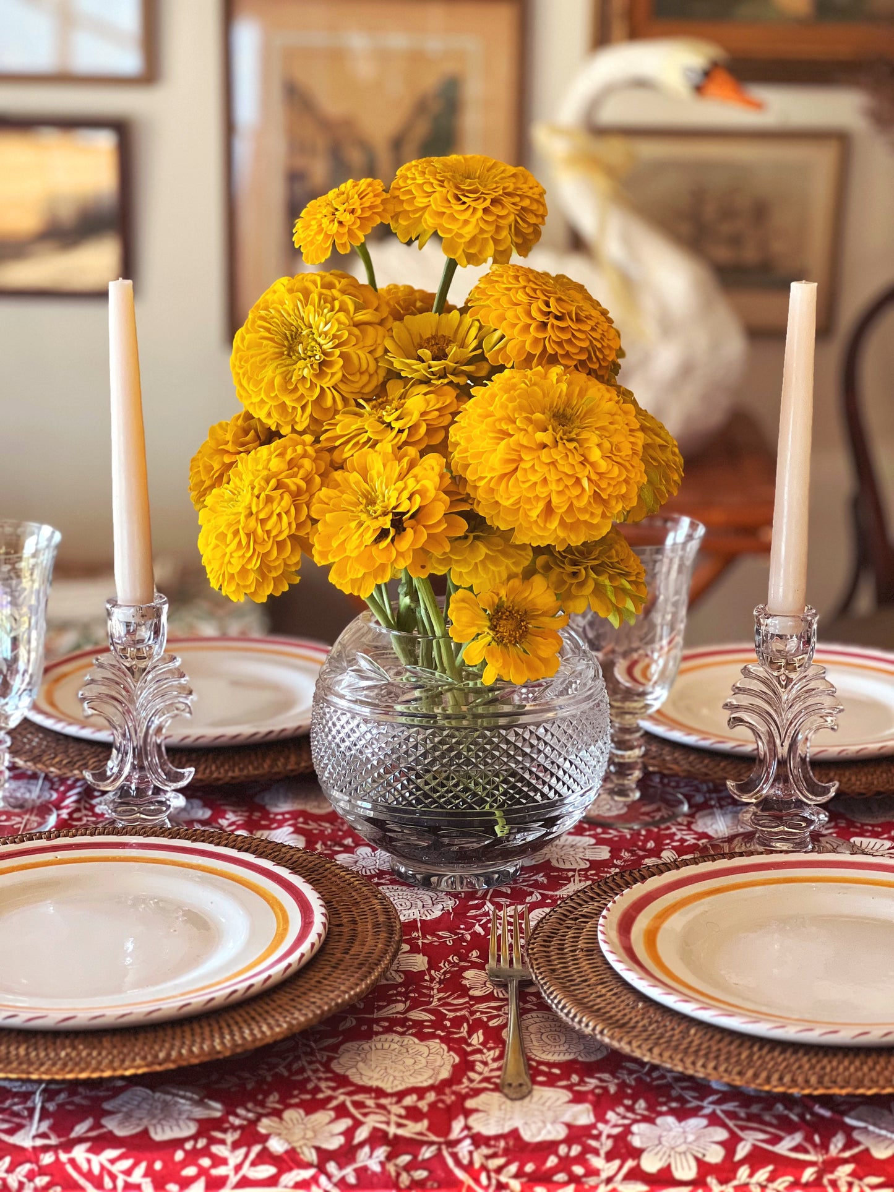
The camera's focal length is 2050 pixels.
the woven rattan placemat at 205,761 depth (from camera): 1641 mm
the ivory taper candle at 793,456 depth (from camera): 1499 mm
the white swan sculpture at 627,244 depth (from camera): 3134 mm
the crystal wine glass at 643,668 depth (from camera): 1604 mm
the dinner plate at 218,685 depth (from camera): 1813 mm
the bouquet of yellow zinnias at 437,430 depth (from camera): 1349 mm
